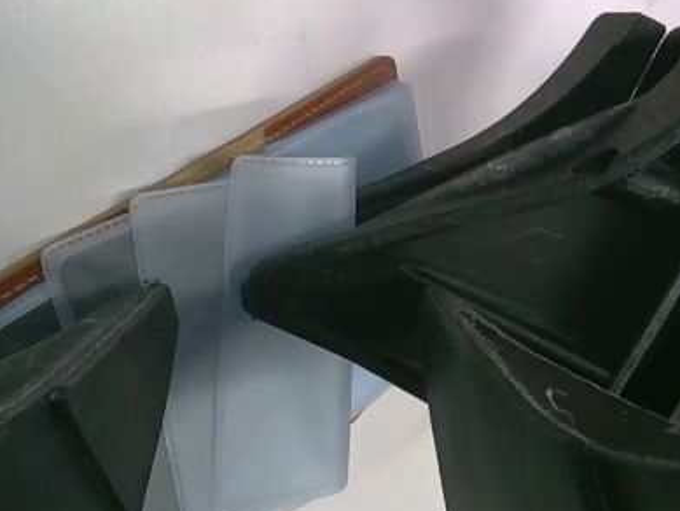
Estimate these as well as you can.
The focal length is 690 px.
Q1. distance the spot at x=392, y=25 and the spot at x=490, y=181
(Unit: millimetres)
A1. Looks like 76 mm.

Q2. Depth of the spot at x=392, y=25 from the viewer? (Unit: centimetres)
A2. I'd say 20.8 cm.

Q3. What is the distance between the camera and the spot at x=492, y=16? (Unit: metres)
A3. Somewhere near 0.252 m.

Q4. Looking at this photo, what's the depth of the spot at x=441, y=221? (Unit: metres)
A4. About 0.148 m.

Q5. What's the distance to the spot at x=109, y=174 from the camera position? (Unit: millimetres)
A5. 145 mm, roughly.

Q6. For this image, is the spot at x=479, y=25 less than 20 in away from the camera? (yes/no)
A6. yes

